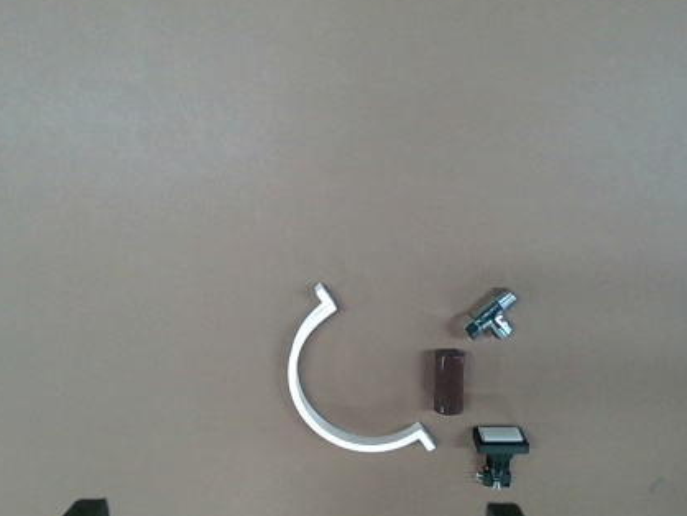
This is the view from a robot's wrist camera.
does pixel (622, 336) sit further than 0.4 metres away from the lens yes
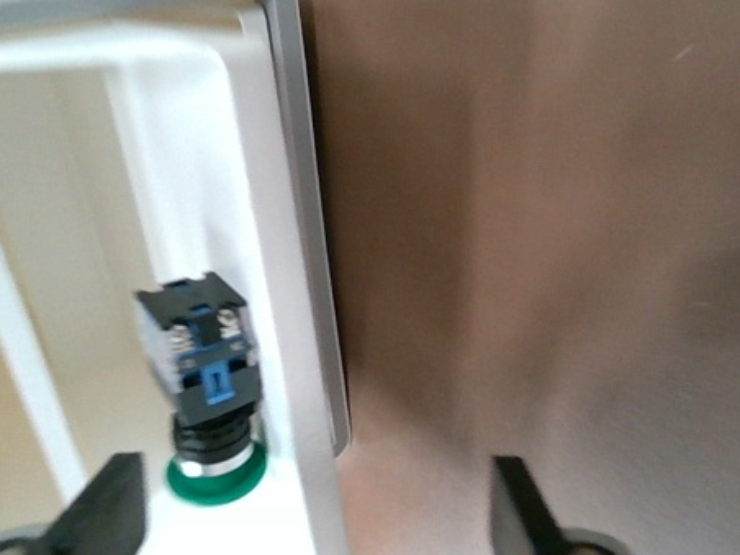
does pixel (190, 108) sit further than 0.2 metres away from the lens yes
